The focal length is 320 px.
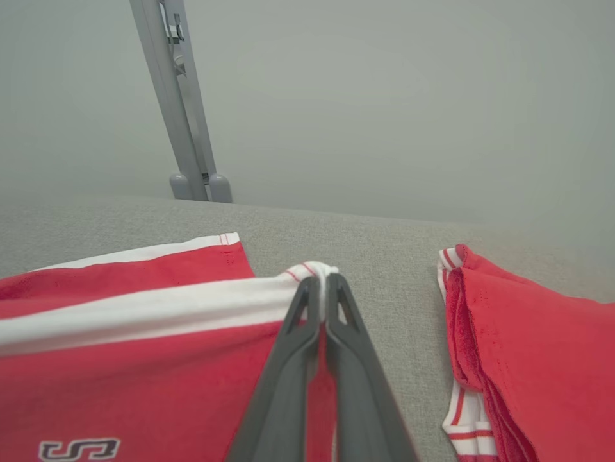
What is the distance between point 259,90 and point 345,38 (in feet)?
0.504

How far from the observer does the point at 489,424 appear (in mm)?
160

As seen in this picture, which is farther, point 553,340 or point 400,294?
point 400,294

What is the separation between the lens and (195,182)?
65.5 cm

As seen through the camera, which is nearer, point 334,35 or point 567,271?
point 567,271

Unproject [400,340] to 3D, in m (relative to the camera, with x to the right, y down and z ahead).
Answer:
(0.067, 0.079, 0.220)

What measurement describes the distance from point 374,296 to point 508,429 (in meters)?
0.125

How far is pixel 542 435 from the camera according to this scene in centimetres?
13.8

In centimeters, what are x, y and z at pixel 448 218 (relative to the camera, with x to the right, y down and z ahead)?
(28.2, -2.5, 62.4)

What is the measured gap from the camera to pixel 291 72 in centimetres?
50.6

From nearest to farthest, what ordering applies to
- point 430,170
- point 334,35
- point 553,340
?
1. point 553,340
2. point 334,35
3. point 430,170

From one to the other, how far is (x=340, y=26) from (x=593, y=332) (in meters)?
0.462

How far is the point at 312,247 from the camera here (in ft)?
0.994

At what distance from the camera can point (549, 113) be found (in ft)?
1.568

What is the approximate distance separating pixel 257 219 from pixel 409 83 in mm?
331

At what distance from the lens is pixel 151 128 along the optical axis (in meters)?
0.583

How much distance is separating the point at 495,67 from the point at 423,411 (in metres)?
0.483

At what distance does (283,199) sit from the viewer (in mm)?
658

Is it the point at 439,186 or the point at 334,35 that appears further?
the point at 439,186

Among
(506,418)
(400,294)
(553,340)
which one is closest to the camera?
(506,418)

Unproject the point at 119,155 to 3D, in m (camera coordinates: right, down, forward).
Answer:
(-0.358, -0.143, 0.624)

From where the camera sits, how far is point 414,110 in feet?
1.674

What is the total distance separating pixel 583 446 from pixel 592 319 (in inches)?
4.07
